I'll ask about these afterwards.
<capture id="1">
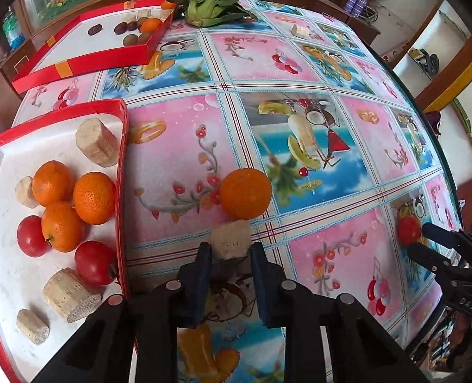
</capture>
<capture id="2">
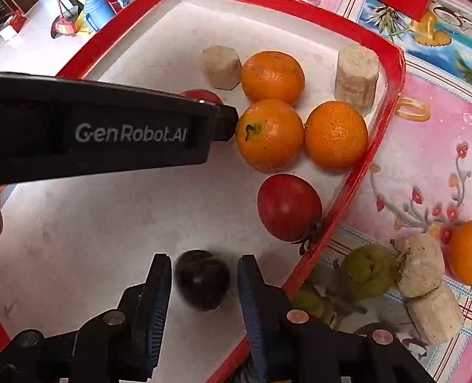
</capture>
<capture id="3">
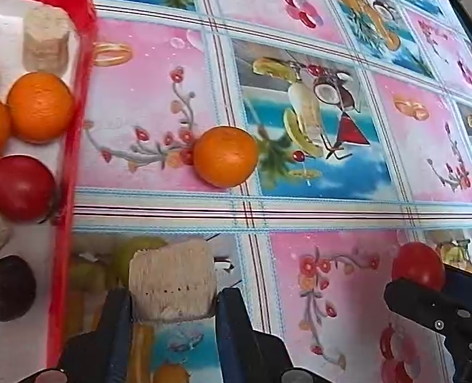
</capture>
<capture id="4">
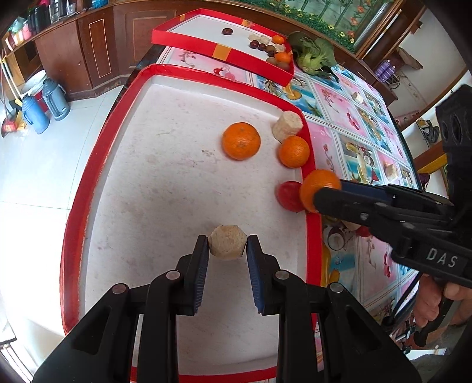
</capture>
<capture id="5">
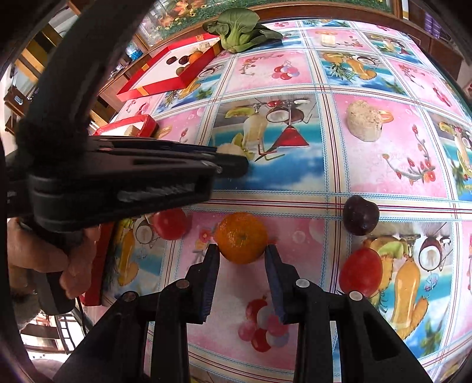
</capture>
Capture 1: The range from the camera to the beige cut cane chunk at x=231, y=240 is 11.6 cm.
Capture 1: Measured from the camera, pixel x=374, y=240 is 15.5 cm away.
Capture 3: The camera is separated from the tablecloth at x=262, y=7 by 33.4 cm.
